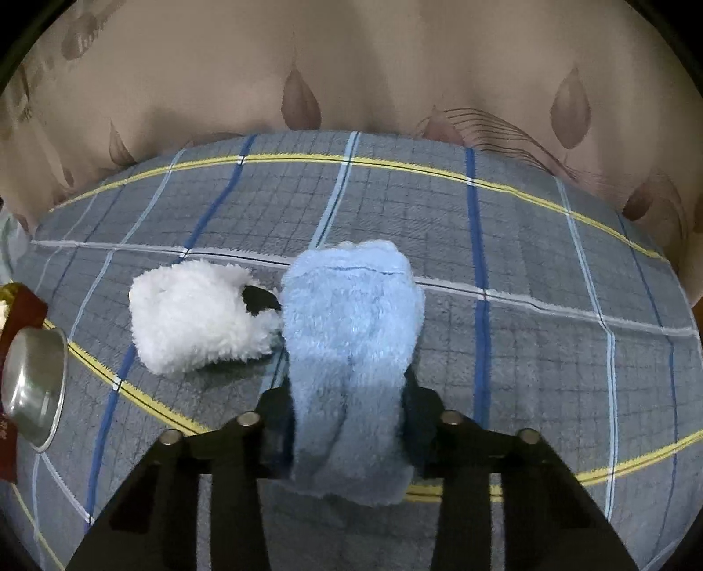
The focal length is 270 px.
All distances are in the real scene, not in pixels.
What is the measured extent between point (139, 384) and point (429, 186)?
0.799 feet

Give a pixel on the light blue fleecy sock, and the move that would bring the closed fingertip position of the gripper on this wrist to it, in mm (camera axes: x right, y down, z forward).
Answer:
[352, 352], offset (0, -16, -30)

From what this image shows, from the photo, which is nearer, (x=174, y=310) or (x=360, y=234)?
(x=174, y=310)

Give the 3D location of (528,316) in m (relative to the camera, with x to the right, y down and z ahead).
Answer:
(0.105, 0.011, 0.134)

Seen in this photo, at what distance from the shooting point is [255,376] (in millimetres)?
124

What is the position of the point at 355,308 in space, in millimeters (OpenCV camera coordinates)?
(2, 4, 105)

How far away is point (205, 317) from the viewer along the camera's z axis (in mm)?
96

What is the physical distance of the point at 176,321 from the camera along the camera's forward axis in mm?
93

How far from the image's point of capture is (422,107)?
0.19m

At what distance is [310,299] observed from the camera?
0.11m

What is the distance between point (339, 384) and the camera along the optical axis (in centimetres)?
9.3

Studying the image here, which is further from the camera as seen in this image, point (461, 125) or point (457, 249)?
point (461, 125)

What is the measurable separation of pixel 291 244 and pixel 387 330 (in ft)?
0.31

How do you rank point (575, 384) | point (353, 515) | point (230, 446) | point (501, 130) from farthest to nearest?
point (501, 130) > point (575, 384) > point (353, 515) > point (230, 446)

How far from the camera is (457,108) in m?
0.19

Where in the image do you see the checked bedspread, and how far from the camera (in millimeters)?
(549, 264), 154 millimeters

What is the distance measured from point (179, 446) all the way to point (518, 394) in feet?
0.47

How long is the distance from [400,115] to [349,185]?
3.56 inches

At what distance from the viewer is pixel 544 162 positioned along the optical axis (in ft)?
0.66
